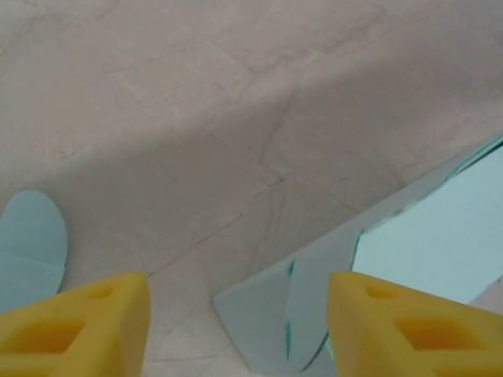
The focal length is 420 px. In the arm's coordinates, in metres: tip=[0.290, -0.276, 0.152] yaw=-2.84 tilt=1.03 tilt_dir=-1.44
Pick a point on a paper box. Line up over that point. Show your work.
Paper box: at (457, 229)
Spot straight below the gripper: (160, 348)
Offset right in the picture ≈ 0.089 m
Offset up in the picture ≈ 0.030 m
Picture right, in the arm's axes = (cos(yaw), sin(yaw)) = (cos(-2.84), sin(-2.84)) = (-0.955, -0.297)
Picture up, in the arm's axes = (-sin(yaw), cos(yaw)) = (0.297, -0.955)
Move = offset right × picture right + offset up × picture up = 0.089 × (-0.955, -0.297) + 0.030 × (0.297, -0.955) = (-0.076, -0.055) m
Goal = tip + move = (0.290, -0.276) + (-0.076, -0.055) = (0.214, -0.331) m
Distance to move = √((-0.076)² + (-0.055)²) = 0.094 m
Already lined up (within 0.02 m)? 0.094 ≥ 0.02, so no
